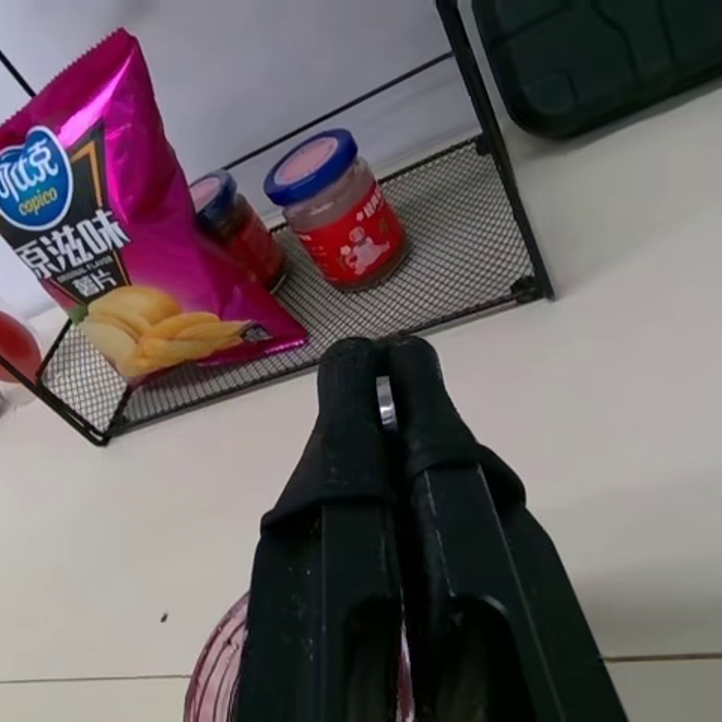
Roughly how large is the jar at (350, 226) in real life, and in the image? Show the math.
Real size ≈ 9.4 cm
Edge pixels: (298, 148), (384, 277)
Size in pixels = √((384 − 298)² + (277 − 148)²) = 155 px
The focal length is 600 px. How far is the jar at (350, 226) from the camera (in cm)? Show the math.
Distance = focal length × real size ÷ size in pixels = 600 × 9.4 ÷ 155 = 36.4 cm
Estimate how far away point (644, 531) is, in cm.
19.7
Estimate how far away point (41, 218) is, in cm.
31.2
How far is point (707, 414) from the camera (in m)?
0.213
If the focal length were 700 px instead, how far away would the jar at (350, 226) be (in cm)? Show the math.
Distance = focal length × real size ÷ size in pixels = 700 × 9.4 ÷ 155 = 42.5 cm
